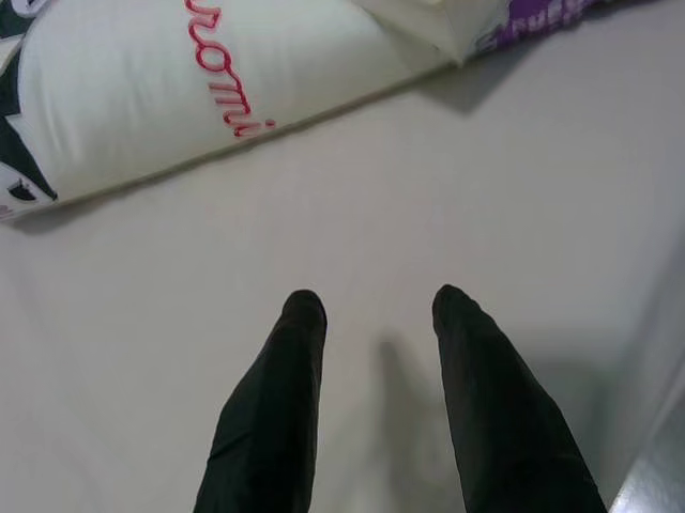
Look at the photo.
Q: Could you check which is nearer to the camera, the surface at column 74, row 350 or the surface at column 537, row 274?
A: surface at column 537, row 274
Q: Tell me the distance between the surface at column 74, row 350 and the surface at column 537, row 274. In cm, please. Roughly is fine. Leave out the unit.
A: 27
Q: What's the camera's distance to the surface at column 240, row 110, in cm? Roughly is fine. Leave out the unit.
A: 26
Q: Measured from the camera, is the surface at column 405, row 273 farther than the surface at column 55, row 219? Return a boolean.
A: false
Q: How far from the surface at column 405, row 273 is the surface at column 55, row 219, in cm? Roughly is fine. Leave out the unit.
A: 31
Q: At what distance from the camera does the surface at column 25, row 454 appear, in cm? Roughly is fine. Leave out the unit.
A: 25
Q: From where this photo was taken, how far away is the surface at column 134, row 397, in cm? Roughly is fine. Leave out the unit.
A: 23
